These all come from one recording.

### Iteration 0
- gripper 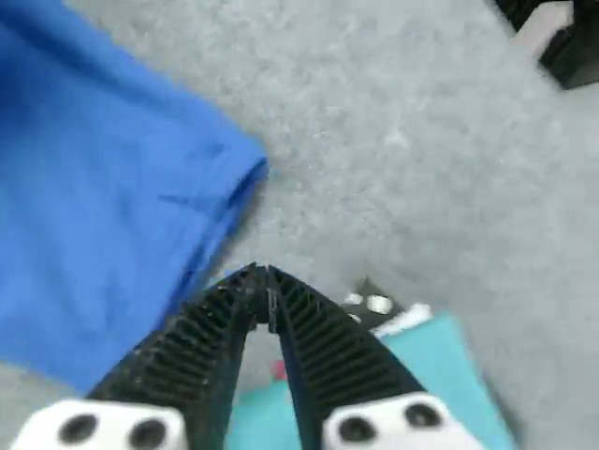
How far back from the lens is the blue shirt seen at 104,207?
0.218 m.
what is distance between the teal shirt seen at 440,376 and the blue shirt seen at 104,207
0.197 m.

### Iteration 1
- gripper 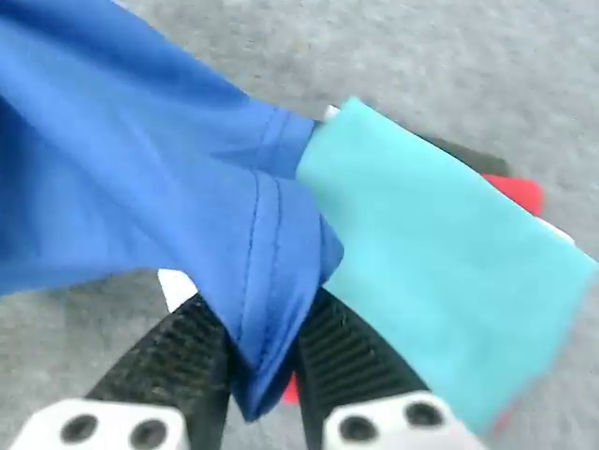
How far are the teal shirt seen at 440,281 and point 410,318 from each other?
0.025 m.
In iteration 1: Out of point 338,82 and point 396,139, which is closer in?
Point 396,139.
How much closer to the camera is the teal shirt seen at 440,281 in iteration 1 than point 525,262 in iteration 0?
0.068 m.

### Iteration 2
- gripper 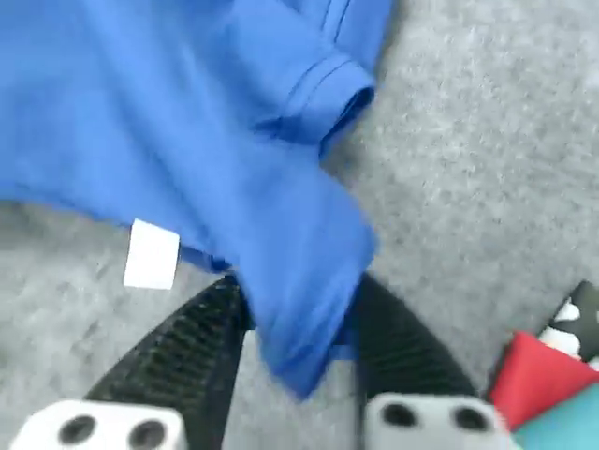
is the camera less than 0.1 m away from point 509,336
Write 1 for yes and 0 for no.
0
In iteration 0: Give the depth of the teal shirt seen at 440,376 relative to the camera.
0.228 m.

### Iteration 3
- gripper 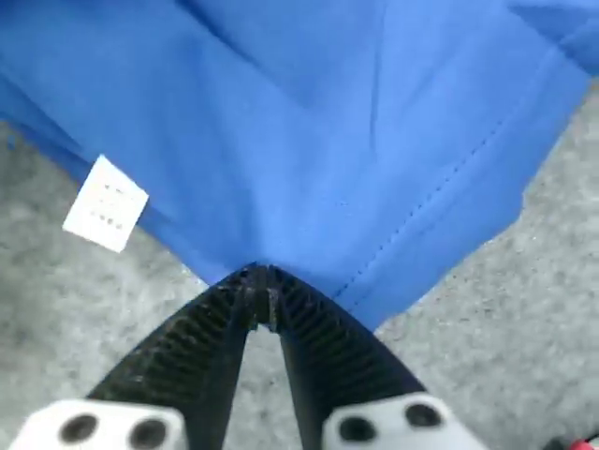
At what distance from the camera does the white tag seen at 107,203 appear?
0.134 m.

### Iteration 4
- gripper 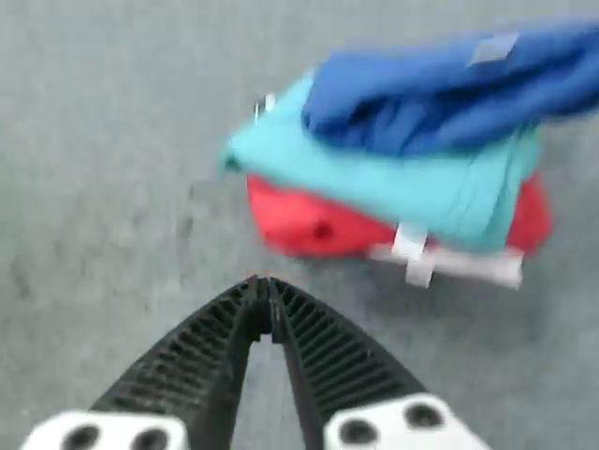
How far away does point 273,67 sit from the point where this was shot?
0.359 m.
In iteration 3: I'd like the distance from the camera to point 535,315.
0.155 m.
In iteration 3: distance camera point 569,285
0.152 m.
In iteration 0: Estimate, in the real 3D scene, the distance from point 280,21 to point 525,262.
0.224 m.
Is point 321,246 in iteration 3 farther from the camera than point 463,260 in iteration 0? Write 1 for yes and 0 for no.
0
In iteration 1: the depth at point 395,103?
0.304 m.
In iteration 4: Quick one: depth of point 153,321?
0.254 m.
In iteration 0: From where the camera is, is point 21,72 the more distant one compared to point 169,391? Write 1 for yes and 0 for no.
1
